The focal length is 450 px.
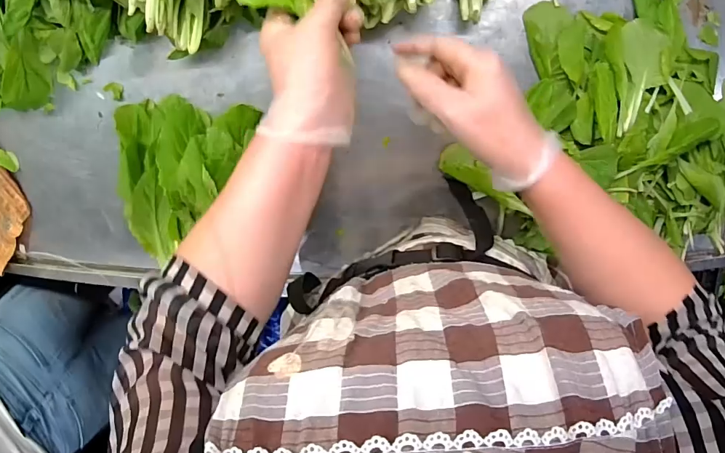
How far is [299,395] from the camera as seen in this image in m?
0.227

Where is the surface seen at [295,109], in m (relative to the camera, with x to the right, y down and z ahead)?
(-0.049, -0.084, 0.311)

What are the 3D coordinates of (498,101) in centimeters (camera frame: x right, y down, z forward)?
(9.9, -8.9, 30.4)

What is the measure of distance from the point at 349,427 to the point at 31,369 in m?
0.772

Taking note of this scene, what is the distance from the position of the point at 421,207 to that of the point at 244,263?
33.3 cm

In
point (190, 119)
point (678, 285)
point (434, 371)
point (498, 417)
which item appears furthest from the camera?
point (190, 119)

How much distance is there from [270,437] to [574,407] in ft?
0.502

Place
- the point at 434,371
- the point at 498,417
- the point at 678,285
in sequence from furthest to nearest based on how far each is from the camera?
the point at 678,285 → the point at 434,371 → the point at 498,417

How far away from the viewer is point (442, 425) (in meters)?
0.206

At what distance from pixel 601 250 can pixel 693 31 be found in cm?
38.9

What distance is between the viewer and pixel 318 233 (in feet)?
1.901

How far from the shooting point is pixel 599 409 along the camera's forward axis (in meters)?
0.189

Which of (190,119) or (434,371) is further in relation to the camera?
(190,119)

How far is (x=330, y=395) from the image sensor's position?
0.740 ft

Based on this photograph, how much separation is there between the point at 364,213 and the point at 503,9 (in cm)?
31.3

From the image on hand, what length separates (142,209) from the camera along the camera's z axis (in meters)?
0.502

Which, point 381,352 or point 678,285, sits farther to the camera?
point 678,285

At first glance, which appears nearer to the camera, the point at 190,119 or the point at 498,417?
the point at 498,417

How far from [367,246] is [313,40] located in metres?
0.339

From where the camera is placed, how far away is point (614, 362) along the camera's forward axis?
0.687ft

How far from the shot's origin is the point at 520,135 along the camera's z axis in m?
0.306

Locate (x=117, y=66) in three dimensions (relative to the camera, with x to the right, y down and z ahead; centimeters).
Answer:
(-33.5, -20.9, 51.1)

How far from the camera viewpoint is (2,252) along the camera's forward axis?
0.601m
